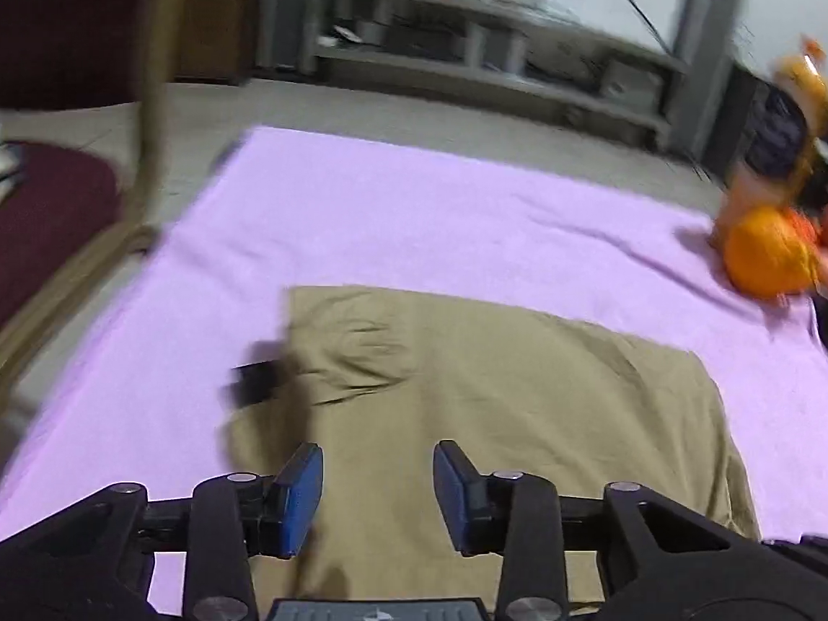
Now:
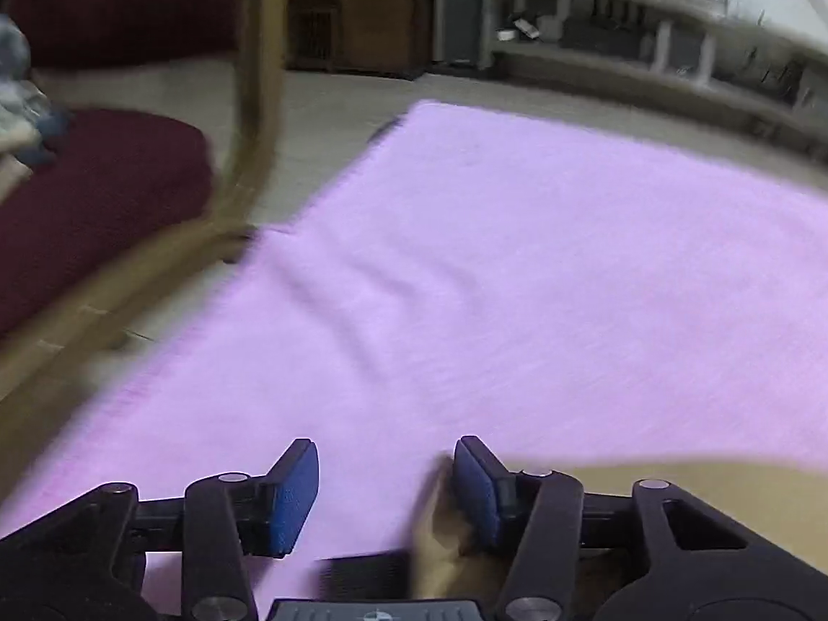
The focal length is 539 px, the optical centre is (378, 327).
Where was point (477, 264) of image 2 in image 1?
[299, 239]
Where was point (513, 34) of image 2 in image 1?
[335, 40]
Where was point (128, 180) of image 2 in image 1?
[80, 196]
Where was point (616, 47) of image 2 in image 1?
[433, 48]
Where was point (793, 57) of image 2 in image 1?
[604, 51]
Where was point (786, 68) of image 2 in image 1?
[597, 60]
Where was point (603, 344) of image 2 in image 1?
[374, 277]
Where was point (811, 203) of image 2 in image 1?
[556, 182]
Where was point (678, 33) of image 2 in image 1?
[492, 32]
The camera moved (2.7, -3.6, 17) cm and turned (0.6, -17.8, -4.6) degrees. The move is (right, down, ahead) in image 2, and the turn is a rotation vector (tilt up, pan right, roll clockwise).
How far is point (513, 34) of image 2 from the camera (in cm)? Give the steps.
Match in image 1: (335, 40)
Lens distortion: too large to triangulate
Depth ≈ 187.4 cm
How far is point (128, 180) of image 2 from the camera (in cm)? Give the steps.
Match in image 1: (80, 196)
Lens distortion: too large to triangulate
Depth ≈ 24.8 cm
